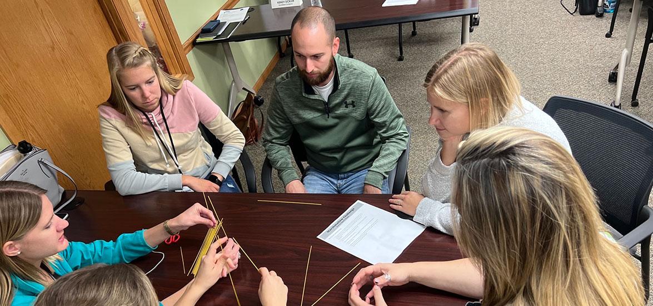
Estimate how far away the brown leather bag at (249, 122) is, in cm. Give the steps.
Edge pixels: (255, 95), (245, 145)
True span ≈ 39.0 cm
Span in pixels = sqrt((255 - 245)^2 + (145 - 95)^2) = 51 px
Focal length ≈ 420 px
Distance from the camera = focal length * true span / span in pixels = 420 * 39.0 / 51 = 321.2 cm
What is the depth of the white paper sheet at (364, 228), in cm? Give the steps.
Edge pixels: (316, 237), (425, 227)
True span ≈ 33.6 cm
Span in pixels = sqrt((425 - 316)^2 + (237 - 227)^2) = 109 px
Distance from the camera = focal length * true span / span in pixels = 420 * 33.6 / 109 = 129.5 cm
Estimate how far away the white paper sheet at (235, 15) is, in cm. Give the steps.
Edge pixels: (216, 18), (247, 14)
True span ≈ 26.2 cm
Span in pixels = sqrt((247 - 216)^2 + (18 - 14)^2) = 31 px
Distance from the camera = focal length * true span / span in pixels = 420 * 26.2 / 31 = 355.0 cm
